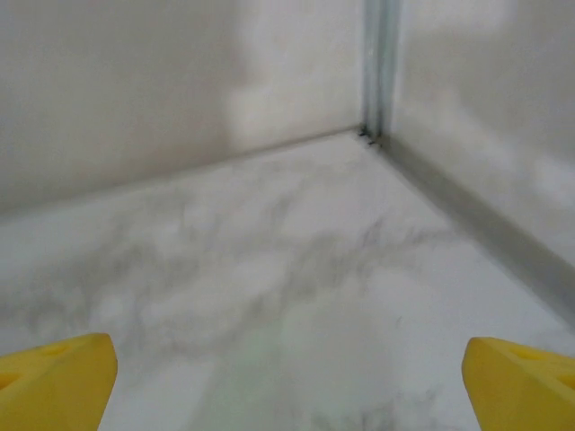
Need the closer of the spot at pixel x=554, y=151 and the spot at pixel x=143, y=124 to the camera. The spot at pixel x=554, y=151
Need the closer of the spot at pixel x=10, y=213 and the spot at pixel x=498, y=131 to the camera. The spot at pixel x=498, y=131
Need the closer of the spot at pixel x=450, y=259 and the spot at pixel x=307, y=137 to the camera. The spot at pixel x=450, y=259
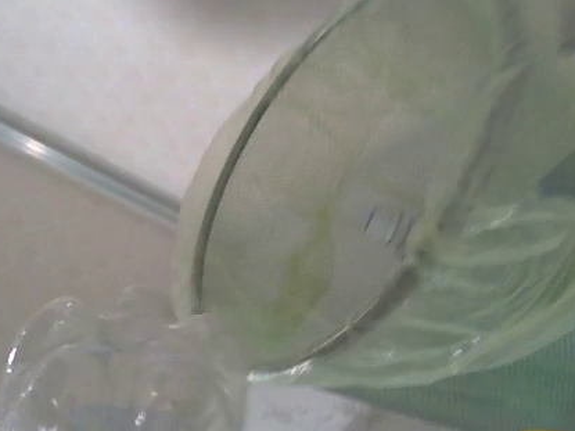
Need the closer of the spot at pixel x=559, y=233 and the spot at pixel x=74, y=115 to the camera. The spot at pixel x=559, y=233
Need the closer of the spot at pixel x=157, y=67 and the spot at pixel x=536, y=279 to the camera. The spot at pixel x=536, y=279
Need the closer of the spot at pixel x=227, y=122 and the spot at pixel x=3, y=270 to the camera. The spot at pixel x=227, y=122
